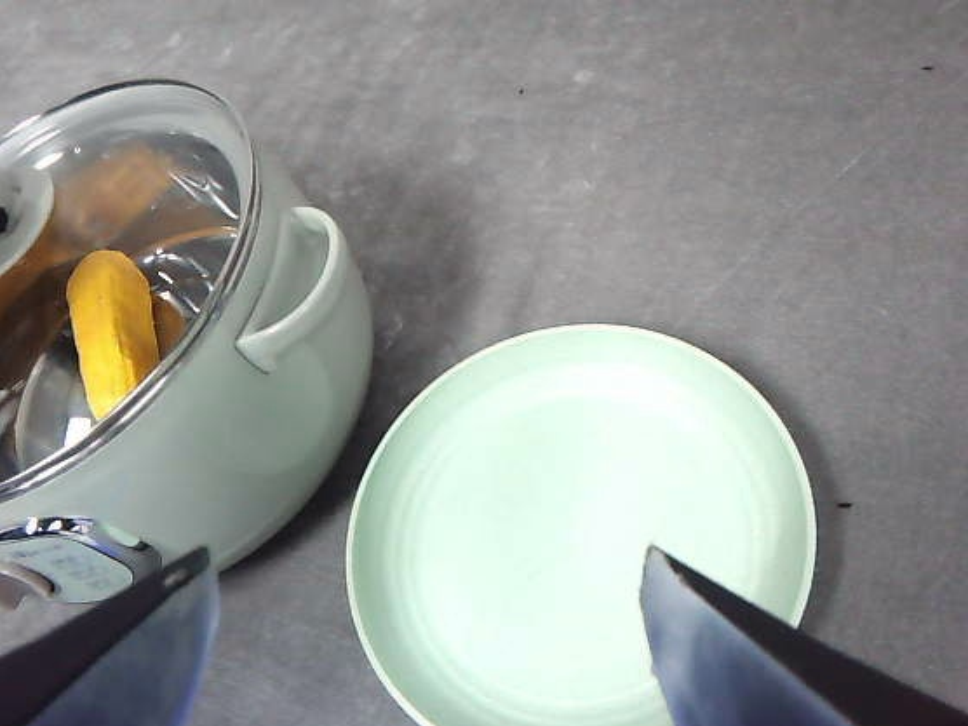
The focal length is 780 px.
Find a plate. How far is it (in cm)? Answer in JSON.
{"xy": [577, 444], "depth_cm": 37.2}
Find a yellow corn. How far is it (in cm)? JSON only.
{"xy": [108, 288], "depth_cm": 43.0}
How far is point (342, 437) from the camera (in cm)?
39.8
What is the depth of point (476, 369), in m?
0.39
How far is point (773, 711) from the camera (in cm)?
9.0
